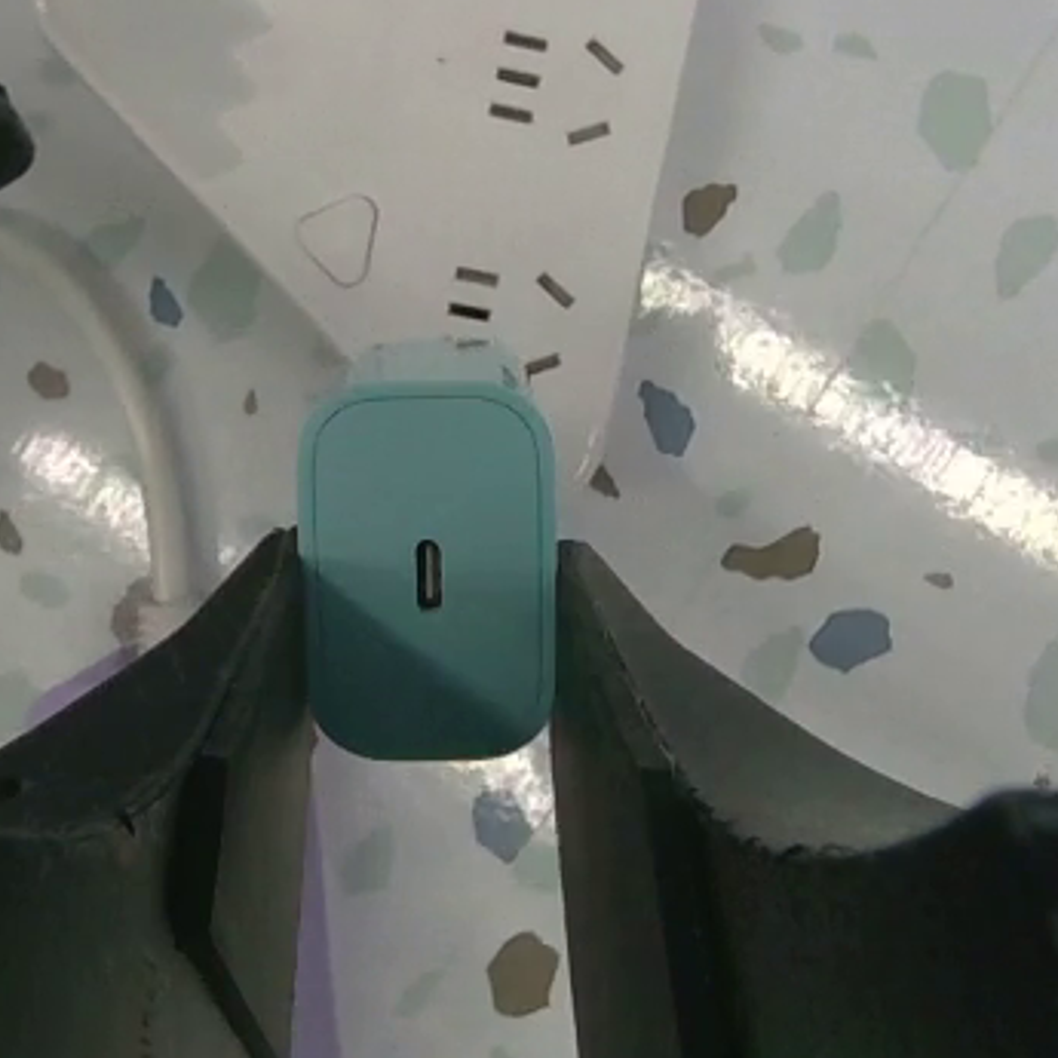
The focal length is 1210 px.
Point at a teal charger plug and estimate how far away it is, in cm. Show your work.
Position in the image: (424, 464)
Edge pixels: (302, 550), (553, 550)
Size in the image = 553 - 302 = 251 px
Actual size ~ 2.7 cm
Depth = focal length * actual size / size in the image = 1210 * 2.7 / 251 = 13.0 cm
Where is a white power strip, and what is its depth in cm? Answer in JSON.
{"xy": [397, 29], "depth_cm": 20.9}
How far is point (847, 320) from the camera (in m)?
0.24
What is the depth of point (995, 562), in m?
0.23
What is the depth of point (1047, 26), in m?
0.23
